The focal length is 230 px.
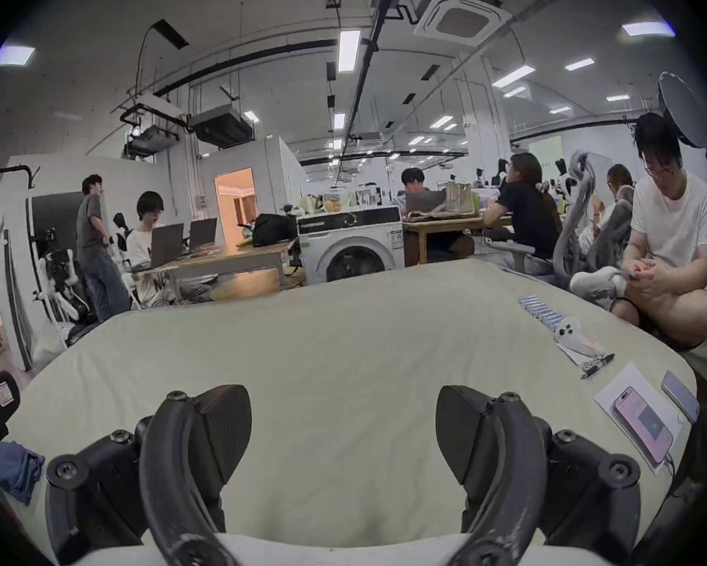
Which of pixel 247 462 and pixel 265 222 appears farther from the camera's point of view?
pixel 265 222

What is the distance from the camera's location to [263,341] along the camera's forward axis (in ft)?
1.817

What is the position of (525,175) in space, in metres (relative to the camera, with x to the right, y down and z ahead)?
(1.000, -0.619, 1.019)

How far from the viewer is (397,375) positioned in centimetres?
39.3

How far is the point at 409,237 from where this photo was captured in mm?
1431

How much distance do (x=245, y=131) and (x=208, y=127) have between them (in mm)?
1078

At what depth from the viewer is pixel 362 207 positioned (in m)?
1.271

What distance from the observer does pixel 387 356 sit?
450 millimetres

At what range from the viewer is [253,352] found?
0.506 m

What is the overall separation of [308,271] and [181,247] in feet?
2.795

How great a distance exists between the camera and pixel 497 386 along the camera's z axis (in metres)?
0.317

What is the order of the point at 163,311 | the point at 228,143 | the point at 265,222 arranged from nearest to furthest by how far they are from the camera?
the point at 163,311 → the point at 265,222 → the point at 228,143

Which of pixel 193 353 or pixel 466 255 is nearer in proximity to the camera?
pixel 193 353

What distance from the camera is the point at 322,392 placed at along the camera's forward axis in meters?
0.370

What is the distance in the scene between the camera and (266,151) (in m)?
5.196

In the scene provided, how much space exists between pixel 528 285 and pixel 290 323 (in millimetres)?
805

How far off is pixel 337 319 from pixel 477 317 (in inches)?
14.73

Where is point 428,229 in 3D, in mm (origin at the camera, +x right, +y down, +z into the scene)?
(442, -317, 1313)

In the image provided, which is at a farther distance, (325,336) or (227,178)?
(227,178)

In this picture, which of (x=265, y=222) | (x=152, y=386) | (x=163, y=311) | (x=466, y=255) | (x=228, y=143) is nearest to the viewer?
(x=152, y=386)

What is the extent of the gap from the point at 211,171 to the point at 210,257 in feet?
18.711

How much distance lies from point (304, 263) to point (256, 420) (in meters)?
1.044

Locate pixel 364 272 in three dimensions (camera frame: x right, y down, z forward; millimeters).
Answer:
(66, -62, 1375)
